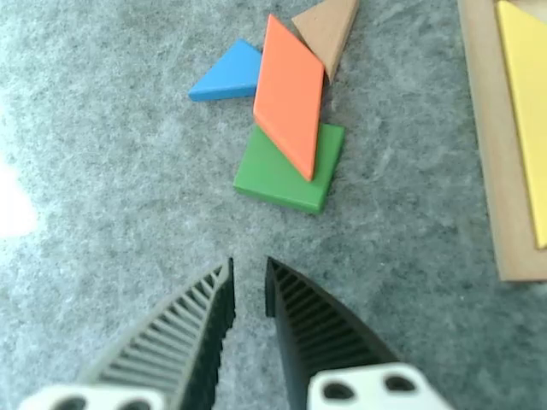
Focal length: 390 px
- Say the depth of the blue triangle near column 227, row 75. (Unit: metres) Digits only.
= 0.150
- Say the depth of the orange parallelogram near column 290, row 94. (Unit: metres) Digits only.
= 0.141
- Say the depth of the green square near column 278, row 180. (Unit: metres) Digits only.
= 0.136
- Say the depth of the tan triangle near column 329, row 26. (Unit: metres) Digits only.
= 0.151
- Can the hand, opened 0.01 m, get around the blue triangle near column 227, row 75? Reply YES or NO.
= NO.
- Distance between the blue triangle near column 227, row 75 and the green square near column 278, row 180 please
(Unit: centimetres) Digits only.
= 4.7
